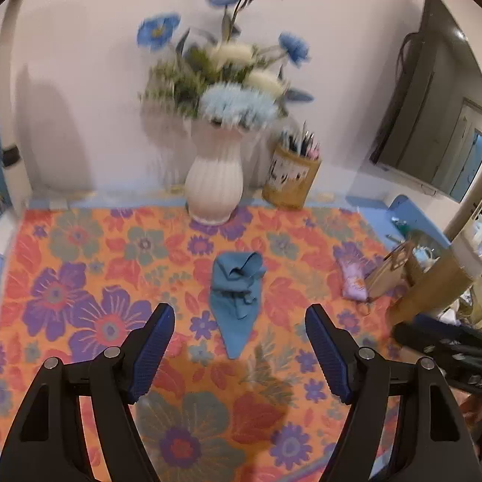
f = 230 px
Prompt: Quick check: width of the blue cloth at (237, 297)? Answer "not visible" if you can't see it.
Response: 63 mm

Prompt: Please tell me the depth of the floral mat at (92, 260) as seen from the camera. Answer "not visible" if you can't see it.
Response: The camera is 271 mm from the floral mat at (92, 260).

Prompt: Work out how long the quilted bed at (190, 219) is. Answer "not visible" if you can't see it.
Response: not visible

